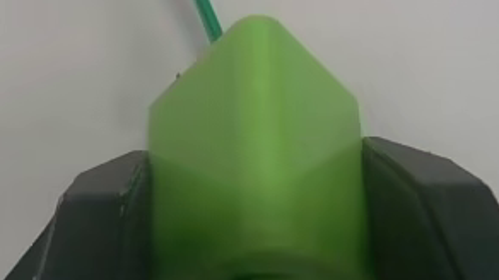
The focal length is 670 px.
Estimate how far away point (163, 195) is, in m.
0.09
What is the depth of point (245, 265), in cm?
7.7
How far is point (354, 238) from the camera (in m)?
0.08
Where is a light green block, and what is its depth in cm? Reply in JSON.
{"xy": [255, 135], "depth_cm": 8.1}
